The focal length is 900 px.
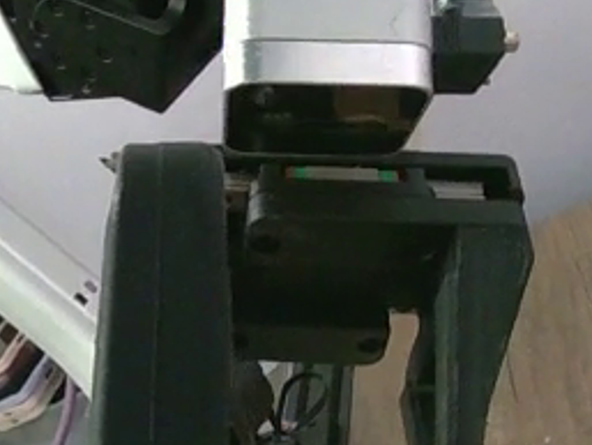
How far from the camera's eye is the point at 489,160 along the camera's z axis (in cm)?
25.4

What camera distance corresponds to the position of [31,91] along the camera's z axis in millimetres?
359

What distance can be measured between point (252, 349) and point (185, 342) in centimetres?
19.0

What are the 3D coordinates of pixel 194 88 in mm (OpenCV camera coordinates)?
(-89, -116, 779)

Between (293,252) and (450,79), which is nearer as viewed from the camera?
(450,79)

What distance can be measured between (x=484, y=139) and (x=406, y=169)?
0.544 meters

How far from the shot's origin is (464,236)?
233mm

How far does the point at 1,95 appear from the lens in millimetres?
796

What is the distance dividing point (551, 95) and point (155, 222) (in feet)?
2.280

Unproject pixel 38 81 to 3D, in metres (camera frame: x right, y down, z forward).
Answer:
(-0.103, -0.057, 0.351)

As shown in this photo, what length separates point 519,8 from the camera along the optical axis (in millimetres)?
715

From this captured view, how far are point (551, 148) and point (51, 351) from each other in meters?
0.454

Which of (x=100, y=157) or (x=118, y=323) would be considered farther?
(x=100, y=157)

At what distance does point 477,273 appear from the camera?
0.752ft

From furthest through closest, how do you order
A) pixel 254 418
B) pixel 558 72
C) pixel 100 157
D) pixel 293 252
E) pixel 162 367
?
pixel 100 157
pixel 558 72
pixel 254 418
pixel 293 252
pixel 162 367

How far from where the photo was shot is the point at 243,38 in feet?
0.603

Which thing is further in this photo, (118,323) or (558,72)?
(558,72)

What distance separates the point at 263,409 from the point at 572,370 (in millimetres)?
191

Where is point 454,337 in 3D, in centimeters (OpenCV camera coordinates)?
(3.7, 2.8, 22.3)

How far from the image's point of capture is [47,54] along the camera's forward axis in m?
0.335

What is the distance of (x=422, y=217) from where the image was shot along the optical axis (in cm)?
23.4

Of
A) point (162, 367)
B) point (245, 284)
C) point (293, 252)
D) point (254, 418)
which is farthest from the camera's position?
point (254, 418)

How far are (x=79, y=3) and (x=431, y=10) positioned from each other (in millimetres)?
156
